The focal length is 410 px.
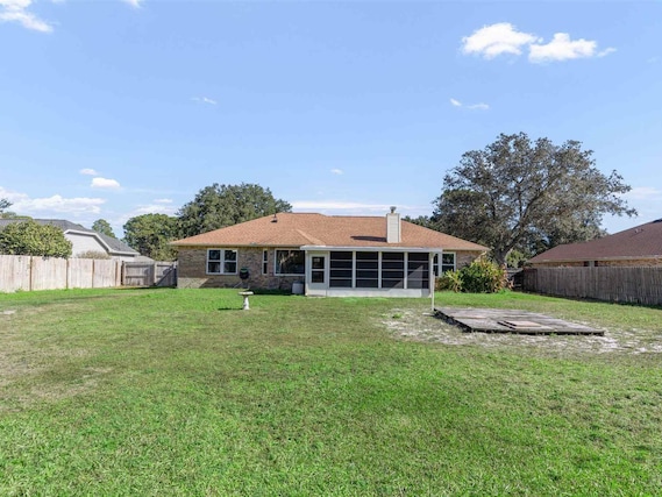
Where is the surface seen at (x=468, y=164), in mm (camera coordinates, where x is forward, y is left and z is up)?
(33393, -11090, 6757)

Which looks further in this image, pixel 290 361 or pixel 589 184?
pixel 589 184

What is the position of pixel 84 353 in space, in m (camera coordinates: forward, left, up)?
(6.62, 3.91, -1.66)

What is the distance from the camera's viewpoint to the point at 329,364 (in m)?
5.88

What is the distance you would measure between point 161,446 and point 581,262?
28.5m

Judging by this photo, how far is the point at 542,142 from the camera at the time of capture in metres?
31.1

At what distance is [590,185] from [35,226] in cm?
3723

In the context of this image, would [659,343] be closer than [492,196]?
Yes

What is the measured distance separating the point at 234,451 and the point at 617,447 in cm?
312

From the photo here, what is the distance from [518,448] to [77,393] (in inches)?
178

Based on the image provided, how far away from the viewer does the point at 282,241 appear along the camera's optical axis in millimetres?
20869

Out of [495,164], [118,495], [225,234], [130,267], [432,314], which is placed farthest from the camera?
[495,164]

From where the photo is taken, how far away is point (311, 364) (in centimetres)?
589

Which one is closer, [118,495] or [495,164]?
[118,495]

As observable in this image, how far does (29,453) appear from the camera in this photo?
3240mm

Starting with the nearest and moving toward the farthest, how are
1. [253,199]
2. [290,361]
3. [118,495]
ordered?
[118,495] → [290,361] → [253,199]

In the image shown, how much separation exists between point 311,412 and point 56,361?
4316mm

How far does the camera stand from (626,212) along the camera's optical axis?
32178 millimetres

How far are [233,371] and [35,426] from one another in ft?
7.37

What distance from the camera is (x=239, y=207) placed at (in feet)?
168

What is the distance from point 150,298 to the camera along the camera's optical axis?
15.7 m

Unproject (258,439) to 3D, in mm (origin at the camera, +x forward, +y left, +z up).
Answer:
(3504, 608, -1610)

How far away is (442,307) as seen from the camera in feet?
44.1
